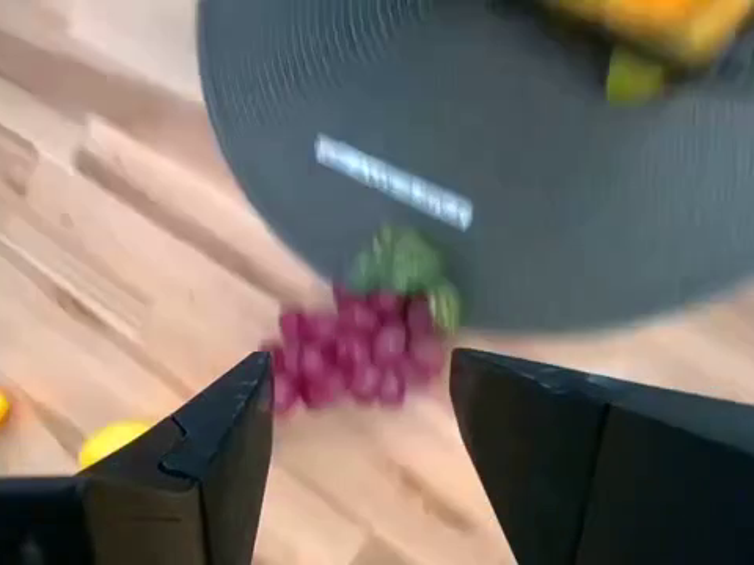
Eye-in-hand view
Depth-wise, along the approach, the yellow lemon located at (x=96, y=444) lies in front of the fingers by 18 cm.
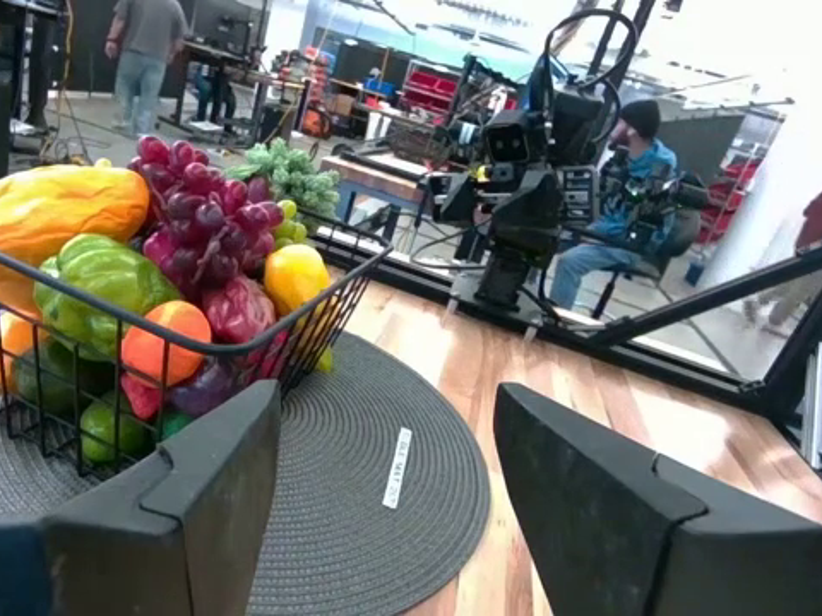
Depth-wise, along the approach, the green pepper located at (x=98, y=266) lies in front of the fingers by 17 cm.
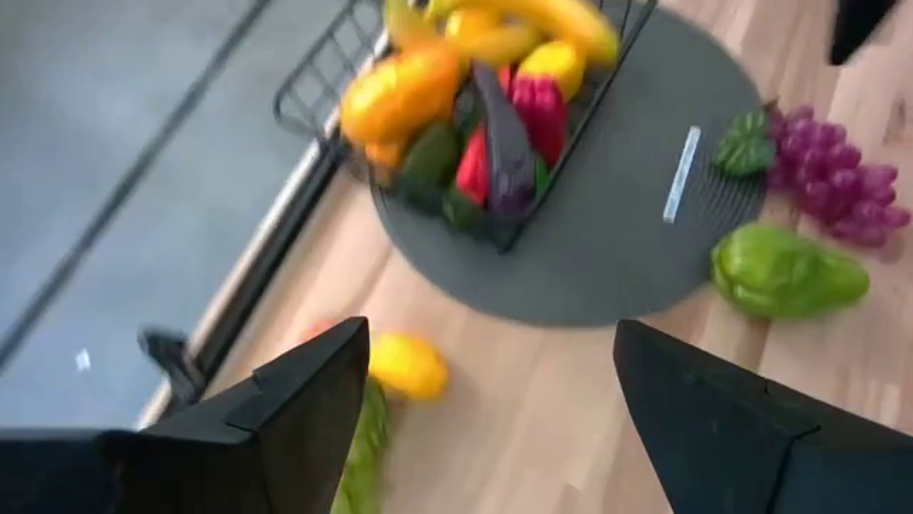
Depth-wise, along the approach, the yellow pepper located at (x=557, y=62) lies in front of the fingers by 35 cm.
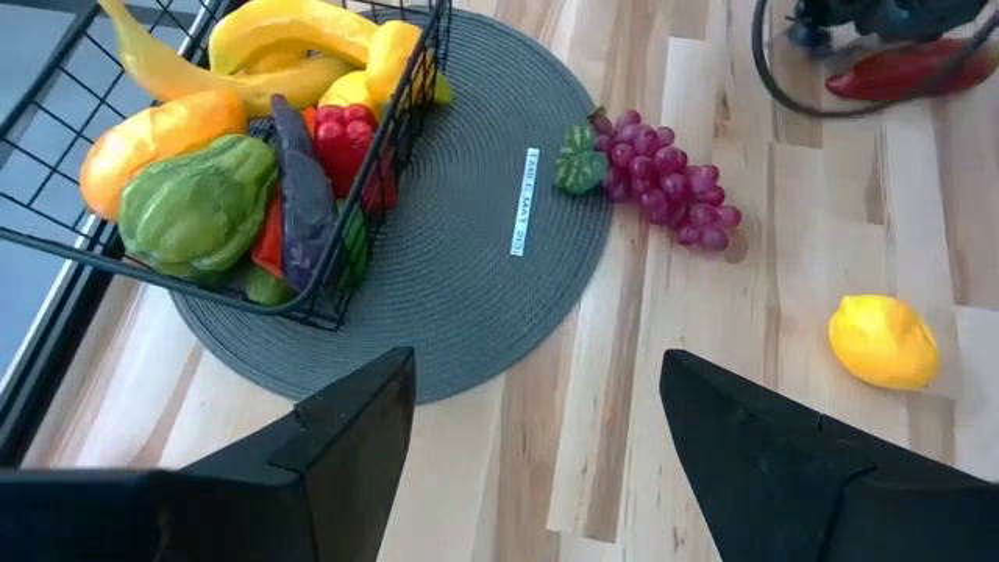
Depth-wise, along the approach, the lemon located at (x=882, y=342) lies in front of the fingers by 19 cm.
